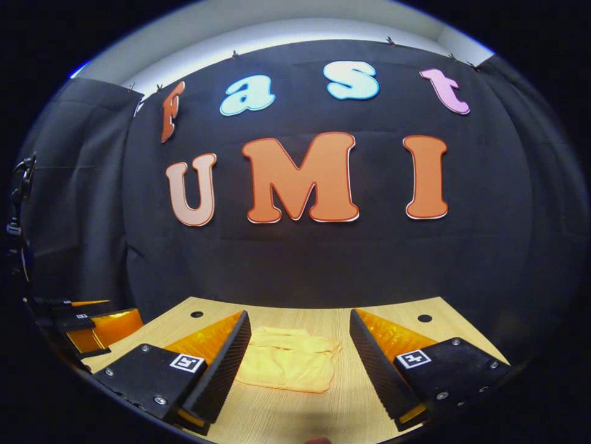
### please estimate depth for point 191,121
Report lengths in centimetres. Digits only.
63.0

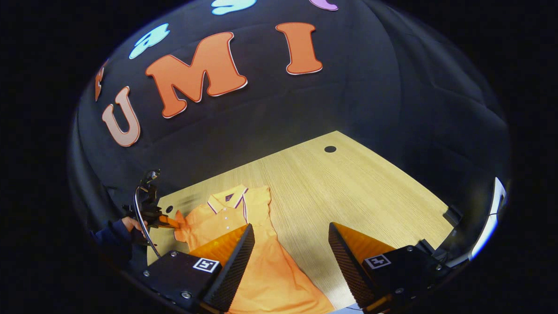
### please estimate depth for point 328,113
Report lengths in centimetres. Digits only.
65.1

